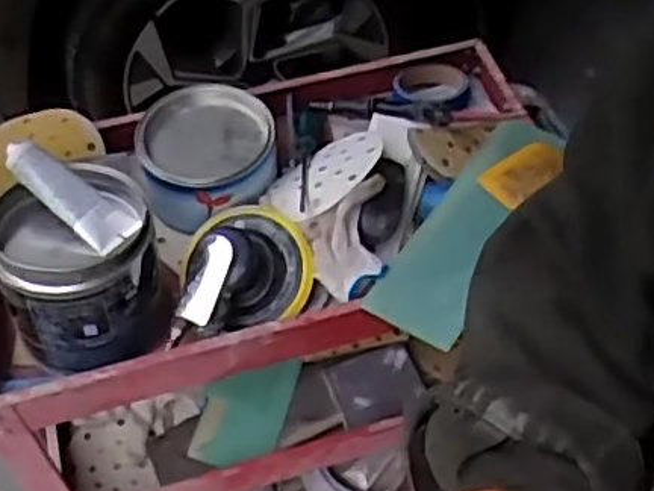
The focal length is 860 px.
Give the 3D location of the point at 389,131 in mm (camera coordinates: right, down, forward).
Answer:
(68, -124, 937)

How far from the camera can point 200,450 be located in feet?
3.574

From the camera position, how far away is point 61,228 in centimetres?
80.1

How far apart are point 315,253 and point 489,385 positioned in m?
0.521

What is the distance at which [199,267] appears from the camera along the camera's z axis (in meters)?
0.832

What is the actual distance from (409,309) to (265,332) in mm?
141

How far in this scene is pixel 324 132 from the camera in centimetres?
99.5

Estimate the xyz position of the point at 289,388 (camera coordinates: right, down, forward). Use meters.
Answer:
(-0.047, 0.182, 1.106)

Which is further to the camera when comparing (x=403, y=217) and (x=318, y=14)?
(x=318, y=14)

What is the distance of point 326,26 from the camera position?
1.525 meters

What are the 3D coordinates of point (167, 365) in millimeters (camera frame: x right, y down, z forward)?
(-150, 113, 816)

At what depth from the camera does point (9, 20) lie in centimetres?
128.9

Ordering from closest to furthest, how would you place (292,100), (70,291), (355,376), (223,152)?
(70,291)
(223,152)
(292,100)
(355,376)

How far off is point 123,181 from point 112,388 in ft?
0.651

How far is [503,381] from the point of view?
0.376m

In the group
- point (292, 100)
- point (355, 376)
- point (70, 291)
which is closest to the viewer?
point (70, 291)

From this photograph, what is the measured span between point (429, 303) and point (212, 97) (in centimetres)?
34.2

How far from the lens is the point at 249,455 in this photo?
1092mm

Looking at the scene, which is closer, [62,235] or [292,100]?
[62,235]

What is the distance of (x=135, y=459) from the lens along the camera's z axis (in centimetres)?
110.3

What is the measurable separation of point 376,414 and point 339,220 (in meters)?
0.387

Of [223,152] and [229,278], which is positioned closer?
[229,278]

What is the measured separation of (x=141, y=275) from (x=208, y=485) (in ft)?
1.186
